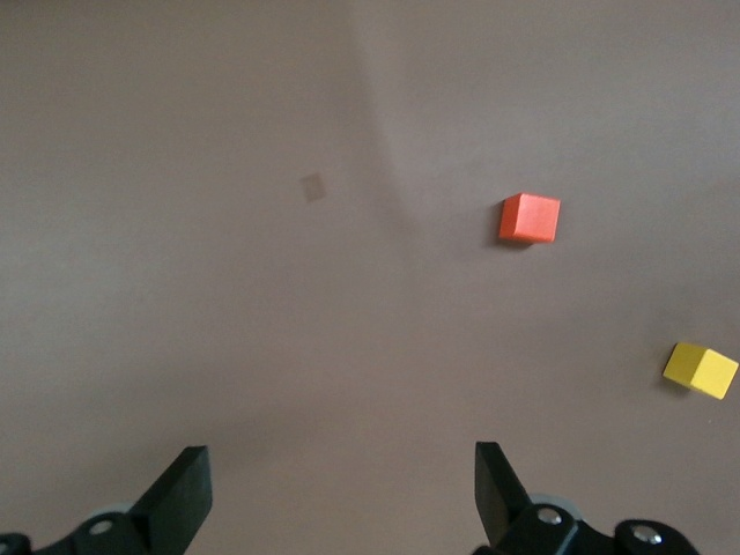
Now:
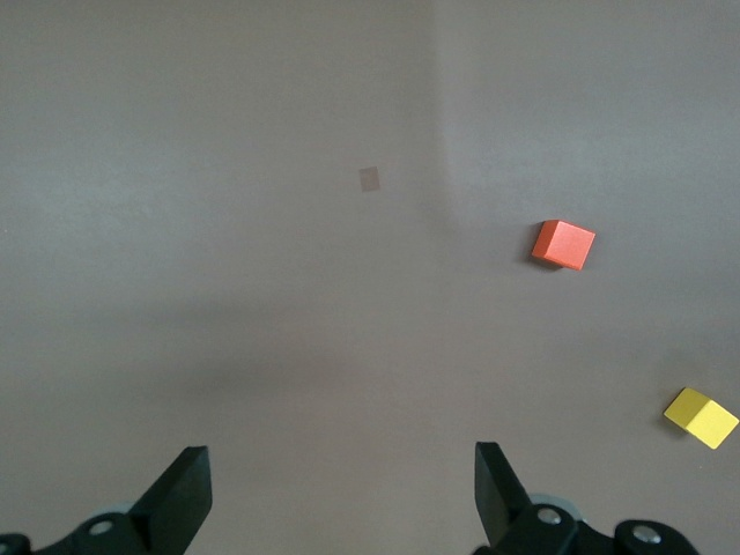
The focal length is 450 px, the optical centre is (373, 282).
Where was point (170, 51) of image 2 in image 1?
[61, 82]
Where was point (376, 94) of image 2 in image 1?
[303, 96]
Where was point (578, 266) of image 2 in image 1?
[550, 238]
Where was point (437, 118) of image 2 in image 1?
[373, 111]
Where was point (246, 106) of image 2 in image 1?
[162, 131]
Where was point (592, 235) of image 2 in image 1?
[557, 203]
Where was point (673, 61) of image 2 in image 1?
[594, 21]
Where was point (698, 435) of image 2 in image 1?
[704, 388]
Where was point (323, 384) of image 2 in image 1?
[304, 422]
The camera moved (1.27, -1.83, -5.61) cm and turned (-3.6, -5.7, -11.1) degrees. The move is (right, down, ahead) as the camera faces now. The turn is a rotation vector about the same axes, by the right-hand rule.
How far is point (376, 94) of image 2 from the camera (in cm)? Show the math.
In image 1: (303, 96)
Lens distortion: small
Without the rotation = (303, 96) rotated by (3.6, 5.7, 11.1) degrees = (387, 57)
Shift in y = 57 - 94 = -37 px
Pixels from centre = 57 - 282 = -225 px
Depth = (focal length * move down - pixels from centre * move ahead) / shift = (450 * (-1.83) - (-225) * (-5.61)) / (-37) = (-823.5 - 1262.25) / (-37) = -2085.75 / (-37) = 56.4 cm
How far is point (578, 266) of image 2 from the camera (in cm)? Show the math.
In image 1: (550, 238)
Lens distortion: small
Without the rotation = (550, 238) rotated by (3.6, 5.7, 11.1) degrees = (613, 248)
Shift in x = 613 - 578 = 35 px
Pixels from centre = 613 - 373 = 240 px
Depth = (focal length * move right - pixels from centre * move ahead) / shift = (450 * 1.27 - 240 * (-5.61)) / 35 = (571.5 - (-1346.4)) / 35 = 1917.9 / 35 = 54.8 cm
